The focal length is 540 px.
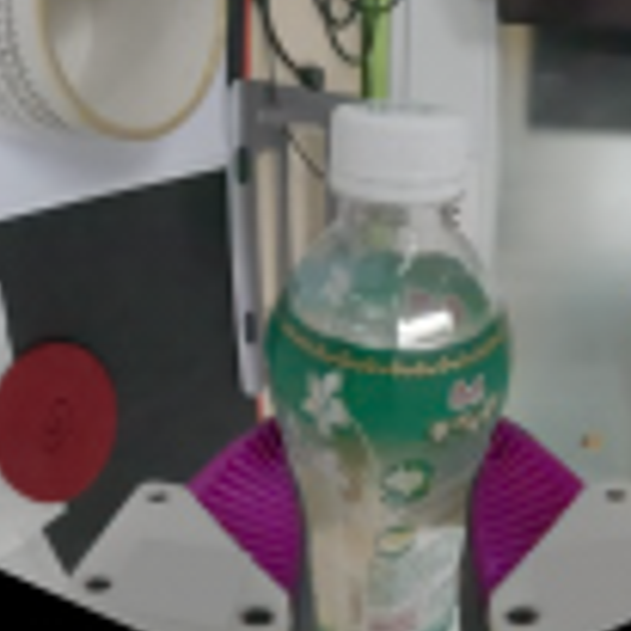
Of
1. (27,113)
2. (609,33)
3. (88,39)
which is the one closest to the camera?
(27,113)

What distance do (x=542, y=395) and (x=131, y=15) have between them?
557mm

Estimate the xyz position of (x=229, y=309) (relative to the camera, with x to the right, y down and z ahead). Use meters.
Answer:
(-0.059, -0.003, 0.369)

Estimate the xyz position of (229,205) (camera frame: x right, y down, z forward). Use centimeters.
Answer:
(-5.7, -7.1, 34.6)

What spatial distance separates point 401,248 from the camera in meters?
0.102

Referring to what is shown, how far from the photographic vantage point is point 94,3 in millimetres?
185

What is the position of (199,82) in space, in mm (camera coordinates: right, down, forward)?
(-43, -79, 172)

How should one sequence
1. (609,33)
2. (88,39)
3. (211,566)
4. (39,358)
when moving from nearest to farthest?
(211,566) → (88,39) → (39,358) → (609,33)

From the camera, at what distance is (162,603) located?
75 millimetres

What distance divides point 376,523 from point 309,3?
0.408 m

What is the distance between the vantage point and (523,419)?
592mm

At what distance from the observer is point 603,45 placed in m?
0.421

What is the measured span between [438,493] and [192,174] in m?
0.246

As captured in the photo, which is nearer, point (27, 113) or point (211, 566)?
point (211, 566)

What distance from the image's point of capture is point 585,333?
0.531 metres

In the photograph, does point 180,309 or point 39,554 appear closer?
point 39,554

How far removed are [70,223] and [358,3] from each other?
1.204 ft

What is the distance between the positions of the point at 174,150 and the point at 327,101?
0.579 ft

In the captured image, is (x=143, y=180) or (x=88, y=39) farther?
(x=143, y=180)

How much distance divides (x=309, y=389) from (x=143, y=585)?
0.051 meters

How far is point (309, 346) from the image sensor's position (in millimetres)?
104

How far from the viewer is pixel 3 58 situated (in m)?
0.121

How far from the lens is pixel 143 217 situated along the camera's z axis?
0.278 meters
